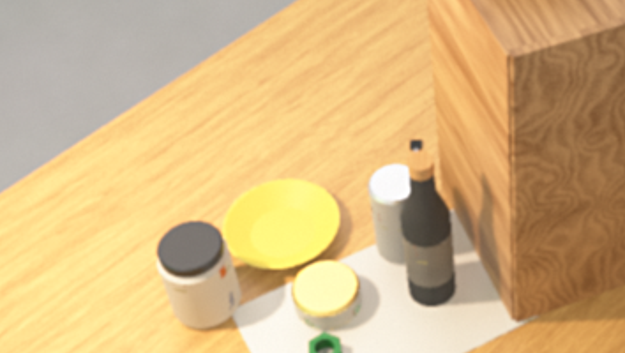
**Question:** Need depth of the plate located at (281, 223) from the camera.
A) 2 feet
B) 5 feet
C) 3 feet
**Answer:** B

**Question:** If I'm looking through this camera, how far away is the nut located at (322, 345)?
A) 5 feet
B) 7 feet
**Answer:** A

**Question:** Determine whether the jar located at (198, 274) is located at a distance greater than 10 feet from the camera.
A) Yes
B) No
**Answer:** B

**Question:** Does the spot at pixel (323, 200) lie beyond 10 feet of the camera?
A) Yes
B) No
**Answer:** B

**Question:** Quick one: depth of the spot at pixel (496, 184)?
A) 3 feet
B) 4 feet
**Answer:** B

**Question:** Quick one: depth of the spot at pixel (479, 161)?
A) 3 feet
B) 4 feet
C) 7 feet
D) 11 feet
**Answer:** B

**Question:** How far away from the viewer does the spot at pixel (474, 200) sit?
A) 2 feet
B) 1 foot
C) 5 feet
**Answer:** C

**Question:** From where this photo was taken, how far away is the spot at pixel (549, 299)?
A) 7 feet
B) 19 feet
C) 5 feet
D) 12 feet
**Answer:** C

